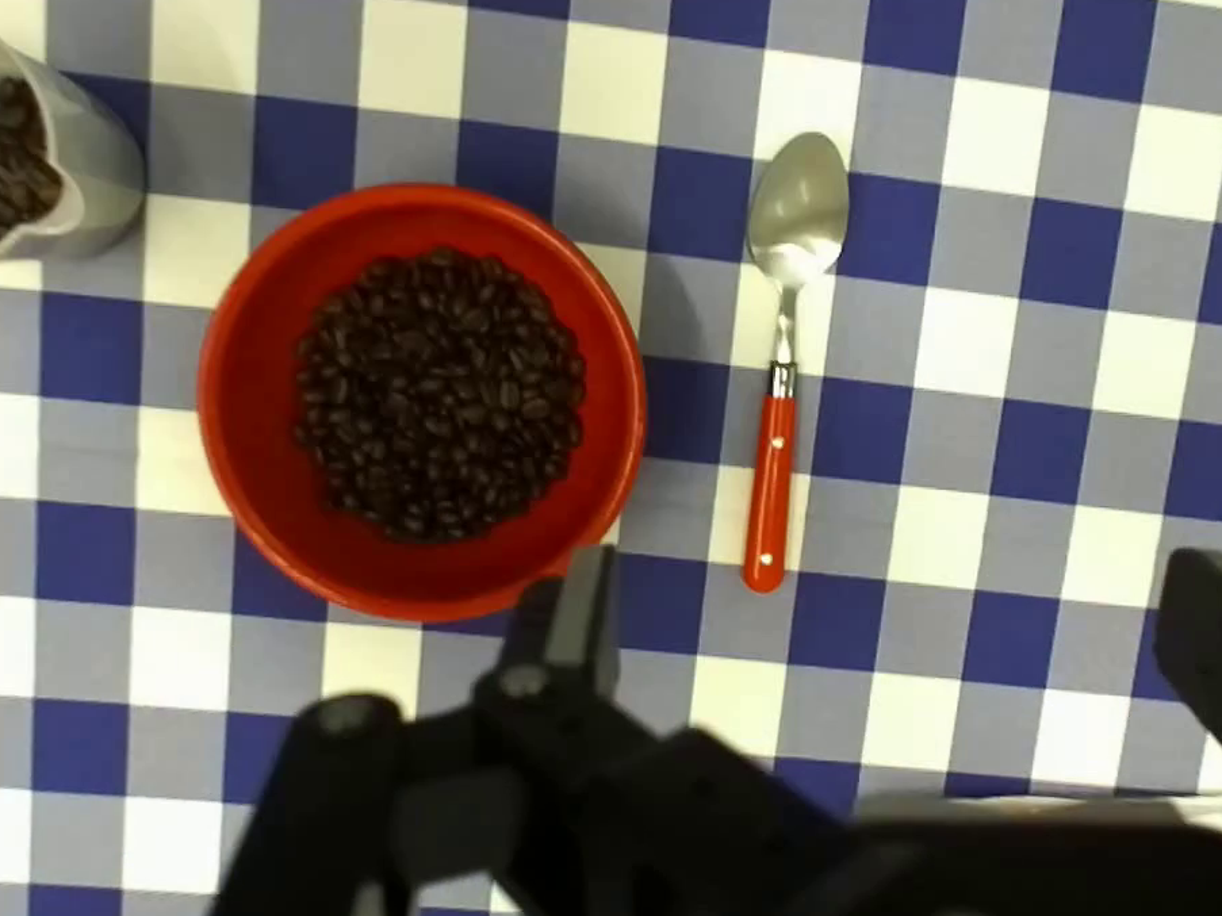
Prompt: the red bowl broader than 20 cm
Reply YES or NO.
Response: NO

